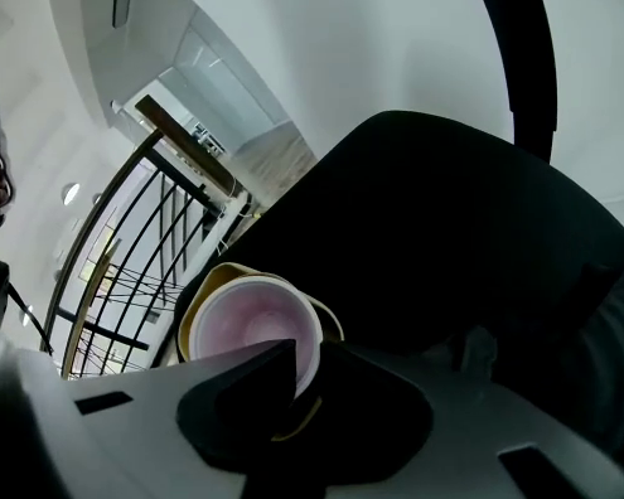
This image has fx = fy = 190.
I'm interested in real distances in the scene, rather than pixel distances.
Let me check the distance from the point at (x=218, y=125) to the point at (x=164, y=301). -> I'd say 3.71 m.
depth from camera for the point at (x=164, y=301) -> Maybe 1.46 m.
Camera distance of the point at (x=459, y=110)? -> That's 0.31 m.
